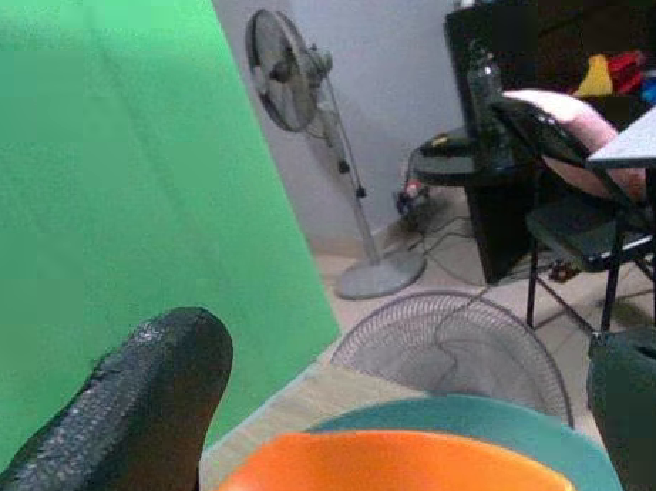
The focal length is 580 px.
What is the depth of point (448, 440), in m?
0.25
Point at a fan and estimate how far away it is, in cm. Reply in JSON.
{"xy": [438, 343], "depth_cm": 91.3}
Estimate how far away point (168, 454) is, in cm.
7.5
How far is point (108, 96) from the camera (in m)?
0.34
